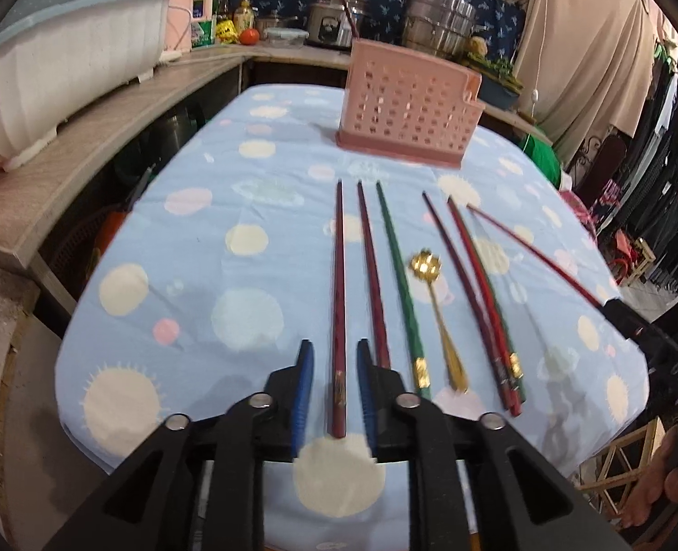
**How far away does the gold flower-headed spoon seen at column 438, row 316 sit from the point where this was shot? Roughly is fine.**
202 millimeters

**Between the pink perforated utensil basket seen at column 407, row 111 and the blue dotted tablecloth seen at column 197, row 261, how far is it? Roughly is fine.**
286 millimeters

**Find the depth of the blue dotted tablecloth seen at column 197, row 261. Roughly is fine.**
193 millimeters

**For this photo, is the point at column 504, row 97 or the pink perforated utensil basket seen at column 407, row 111 closer to the camera?**
The pink perforated utensil basket seen at column 407, row 111

**What is the distance between the camera and the point at column 457, row 322? Roughly is fine.**
201 millimeters

**Please report the distance between the lens and the point at column 229, row 469. Roughly is fine.**
49 millimeters

